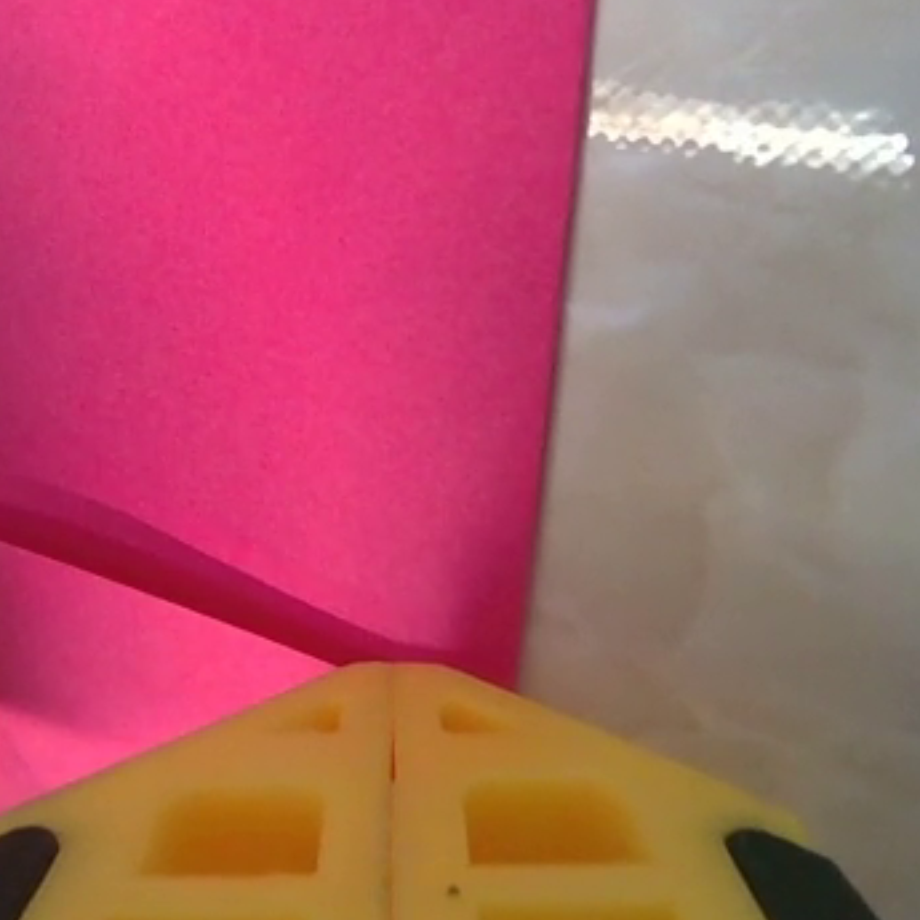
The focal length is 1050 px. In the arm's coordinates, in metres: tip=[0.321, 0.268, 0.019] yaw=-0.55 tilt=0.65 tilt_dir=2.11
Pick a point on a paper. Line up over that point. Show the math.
Paper: at (233, 150)
Where the gripper would land: (454, 672)
Error right in the image ~ -0.025 m
Error up in the image ~ 0.050 m
Image right, in the arm's axes = (cos(yaw), sin(yaw)) = (cos(-0.55), sin(-0.55)) = (0.853, -0.523)
Image up, in the arm's axes = (-sin(yaw), cos(yaw)) = (0.523, 0.853)
Move = error right * image right + error up * image up = -0.025 * (0.853, -0.523) + 0.050 * (0.523, 0.853) = (0.005, 0.056) m
Target = tip + move = (0.321, 0.268) + (0.005, 0.056) = (0.326, 0.324) m
Length of the move = sqrt(0.005**2 + 0.056**2) = 0.056 m
Lined up already (within 0.02 m)? 0.056 >= 0.02, so no
